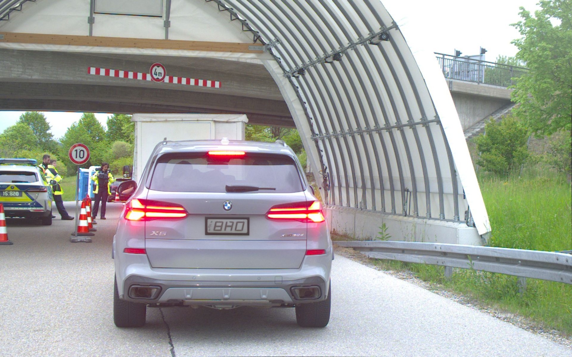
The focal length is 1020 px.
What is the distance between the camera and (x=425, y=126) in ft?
62.2

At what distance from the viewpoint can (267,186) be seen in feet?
29.0

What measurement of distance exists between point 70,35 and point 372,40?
9297mm

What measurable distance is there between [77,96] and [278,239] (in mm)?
35794

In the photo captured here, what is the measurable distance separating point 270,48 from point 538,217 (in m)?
11.0

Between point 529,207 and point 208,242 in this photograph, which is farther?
point 529,207

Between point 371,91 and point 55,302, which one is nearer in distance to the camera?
point 55,302

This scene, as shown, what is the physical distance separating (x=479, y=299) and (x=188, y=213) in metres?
4.84

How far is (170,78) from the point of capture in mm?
39529

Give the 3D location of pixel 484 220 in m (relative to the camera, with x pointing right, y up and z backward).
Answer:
(3.33, -0.76, -16.97)

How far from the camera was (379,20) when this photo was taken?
61.5ft

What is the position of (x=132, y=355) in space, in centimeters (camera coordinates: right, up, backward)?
(-122, -144, -820)

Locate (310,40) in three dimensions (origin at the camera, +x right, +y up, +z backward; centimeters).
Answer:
(61, 306, -2330)

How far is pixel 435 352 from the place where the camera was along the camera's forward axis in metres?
8.57

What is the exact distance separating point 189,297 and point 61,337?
1.30 meters

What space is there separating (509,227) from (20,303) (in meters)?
9.51

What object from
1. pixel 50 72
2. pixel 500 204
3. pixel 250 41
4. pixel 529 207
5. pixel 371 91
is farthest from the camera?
pixel 50 72

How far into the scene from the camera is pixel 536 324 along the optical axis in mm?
10440

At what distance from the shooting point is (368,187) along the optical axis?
78.0ft

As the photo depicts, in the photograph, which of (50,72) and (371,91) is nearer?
(371,91)

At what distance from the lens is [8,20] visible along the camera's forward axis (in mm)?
25141

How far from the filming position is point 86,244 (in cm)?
1915

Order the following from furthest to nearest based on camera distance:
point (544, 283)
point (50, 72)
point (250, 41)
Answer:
point (50, 72)
point (250, 41)
point (544, 283)
